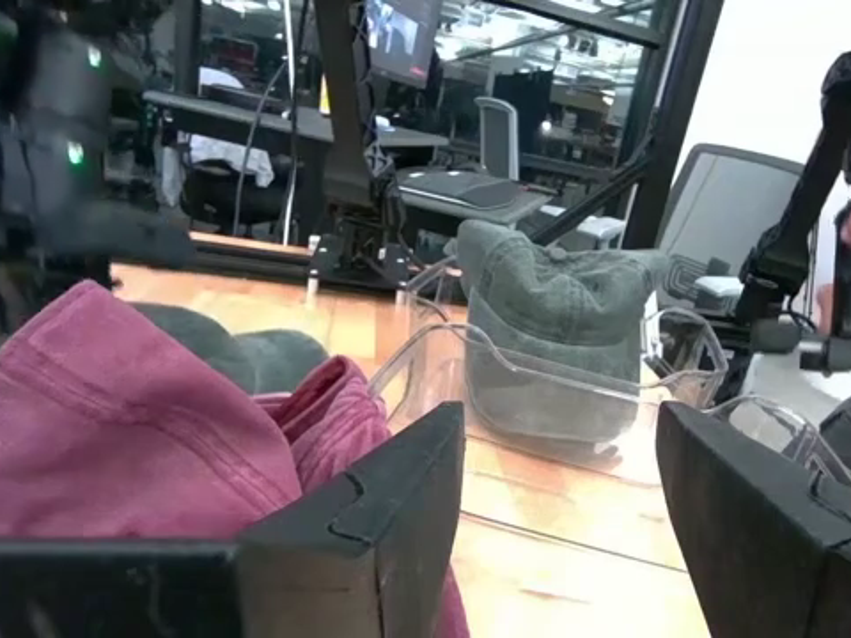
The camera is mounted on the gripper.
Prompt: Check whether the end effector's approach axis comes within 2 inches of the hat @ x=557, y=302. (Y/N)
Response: N.

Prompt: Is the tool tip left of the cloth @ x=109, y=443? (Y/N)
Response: N.

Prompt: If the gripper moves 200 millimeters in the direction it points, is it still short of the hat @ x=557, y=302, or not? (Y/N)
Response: Y.

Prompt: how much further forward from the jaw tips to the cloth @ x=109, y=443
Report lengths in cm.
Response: 8.1 centimeters.

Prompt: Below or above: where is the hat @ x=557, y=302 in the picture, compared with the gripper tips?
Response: Above.

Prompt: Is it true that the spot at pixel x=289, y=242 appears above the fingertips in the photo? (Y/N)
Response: Y.

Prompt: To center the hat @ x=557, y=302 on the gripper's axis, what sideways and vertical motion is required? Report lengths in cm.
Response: 2.2 centimeters to the right and 7.9 centimeters down.

